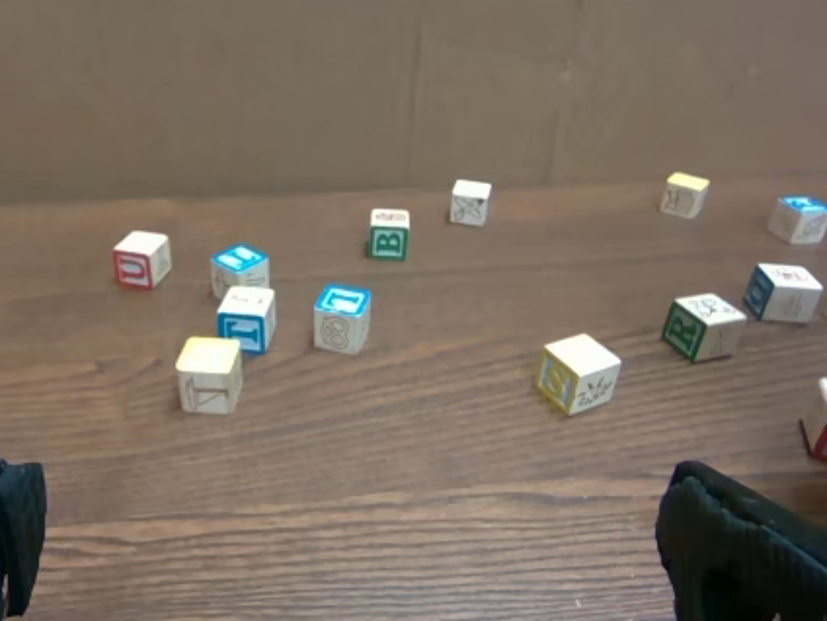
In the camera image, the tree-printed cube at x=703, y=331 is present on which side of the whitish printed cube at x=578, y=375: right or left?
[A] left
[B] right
B
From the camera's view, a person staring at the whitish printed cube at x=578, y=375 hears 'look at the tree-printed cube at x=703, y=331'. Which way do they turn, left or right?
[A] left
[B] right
B
